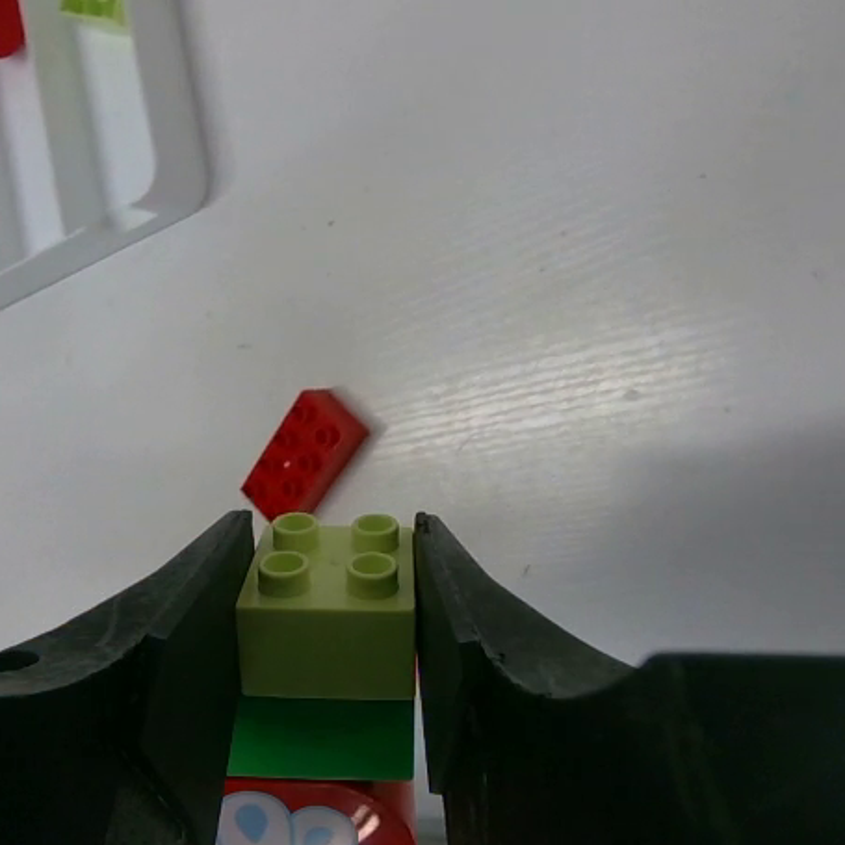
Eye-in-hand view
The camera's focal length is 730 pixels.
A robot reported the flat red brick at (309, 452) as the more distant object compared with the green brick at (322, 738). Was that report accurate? yes
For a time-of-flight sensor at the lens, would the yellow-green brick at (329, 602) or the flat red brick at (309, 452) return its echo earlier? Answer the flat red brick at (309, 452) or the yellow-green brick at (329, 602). the yellow-green brick
